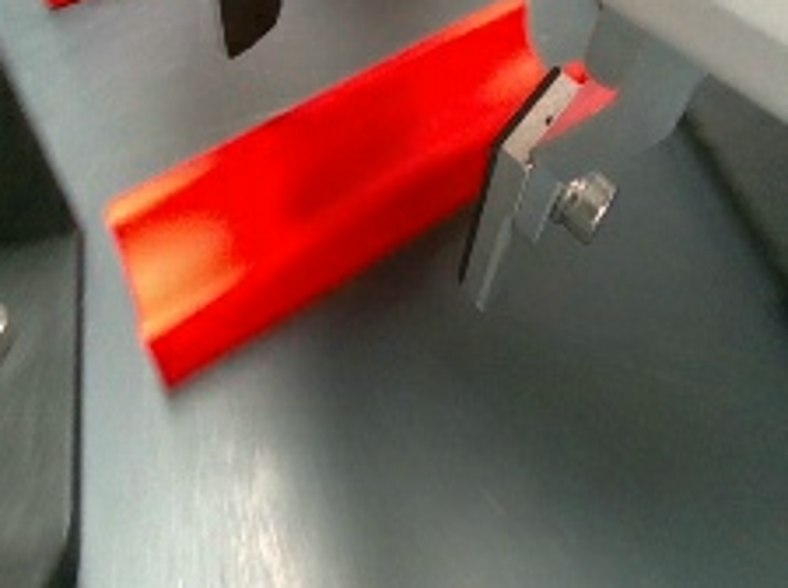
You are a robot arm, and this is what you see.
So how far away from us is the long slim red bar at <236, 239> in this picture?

around 16.2 centimetres

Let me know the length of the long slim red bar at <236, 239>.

around 15.0 centimetres

